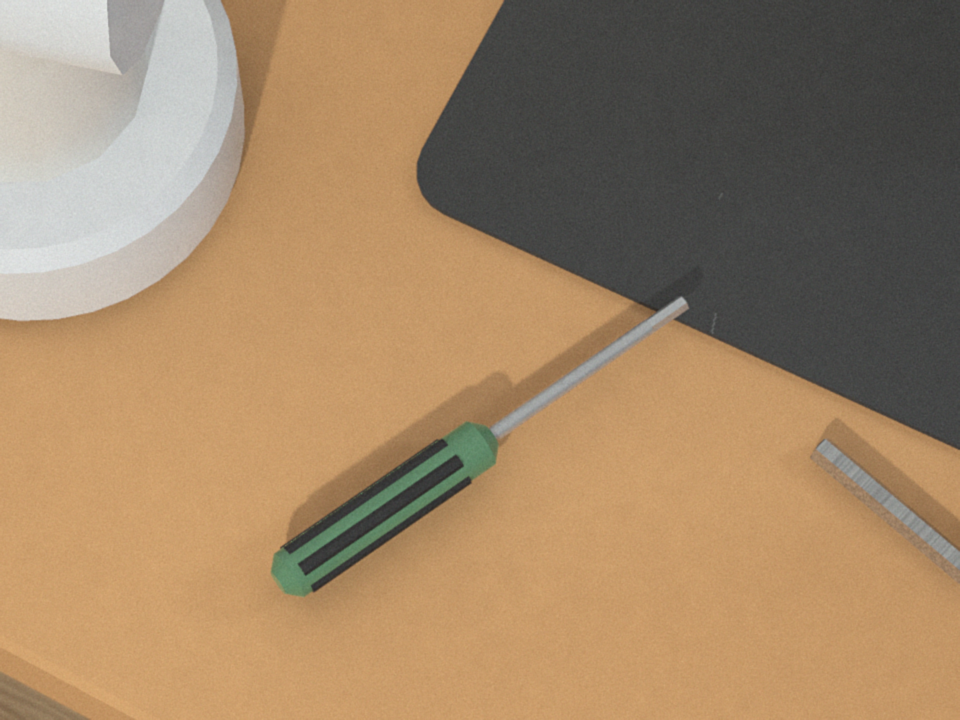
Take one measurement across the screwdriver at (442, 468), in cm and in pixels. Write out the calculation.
Real span ~ 11.1 cm
Edge pixels: (277, 583), (685, 301)
Span in the image = sqrt((685 - 277)**2 + (583 - 301)**2) = 496 px
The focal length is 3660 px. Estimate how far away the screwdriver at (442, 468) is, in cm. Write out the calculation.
Depth = focal length * real span / span in the image = 3660 * 11.1 / 496 = 81.9 cm
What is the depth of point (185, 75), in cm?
80.8
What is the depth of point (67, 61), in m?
0.72
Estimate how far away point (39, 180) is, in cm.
79.9
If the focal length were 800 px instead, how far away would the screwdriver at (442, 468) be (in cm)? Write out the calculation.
Depth = focal length * real span / span in the image = 800 * 11.1 / 496 = 17.9 cm
